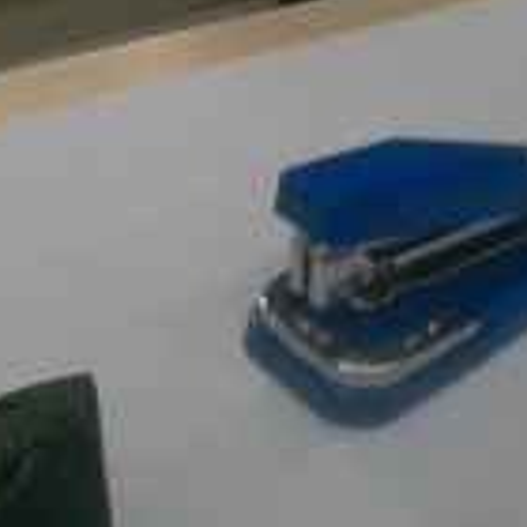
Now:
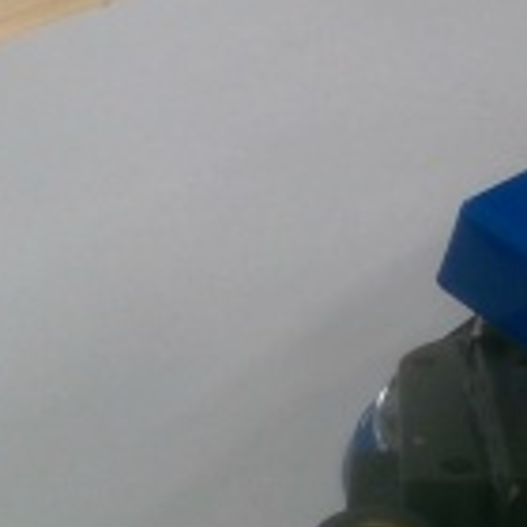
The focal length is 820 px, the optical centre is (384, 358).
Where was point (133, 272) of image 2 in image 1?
[124, 243]
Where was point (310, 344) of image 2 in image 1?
[231, 284]
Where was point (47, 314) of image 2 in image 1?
[67, 262]
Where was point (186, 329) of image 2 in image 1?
[154, 273]
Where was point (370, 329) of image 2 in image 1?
[271, 278]
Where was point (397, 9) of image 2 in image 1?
[320, 103]
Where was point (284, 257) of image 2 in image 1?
[221, 239]
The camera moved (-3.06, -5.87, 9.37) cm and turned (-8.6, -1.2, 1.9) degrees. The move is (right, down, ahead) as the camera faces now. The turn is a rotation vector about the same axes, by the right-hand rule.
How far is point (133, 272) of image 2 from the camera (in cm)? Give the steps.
In image 1: (124, 243)
Lens distortion: small
Corrected for the turn = (124, 243) rotated by (8.6, 1.2, -1.9) degrees = (129, 124)
Disparity in y = 124 - 272 = -148 px
Pixels from centre = 124 - 358 = -234 px
Depth = (focal length · move down - pixels from centre · move ahead) / disparity = (820 · (-5.87) - (-234) · 9.37) / (-148) = (-4813.4 - (-2192.58)) / (-148) = -2620.82 / (-148) = 17.7 cm
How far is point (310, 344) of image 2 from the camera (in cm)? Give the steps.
In image 1: (231, 284)
Lens distortion: small
Corrected for the turn = (231, 284) rotated by (8.6, 1.2, -1.9) degrees = (241, 163)
Disparity in y = 163 - 344 = -181 px
Pixels from centre = 163 - 358 = -195 px
Depth = (focal length · move down - pixels from centre · move ahead) / disparity = (820 · (-5.87) - (-195) · 9.37) / (-181) = (-4813.4 - (-1827.15)) / (-181) = -2986.25 / (-181) = 16.5 cm
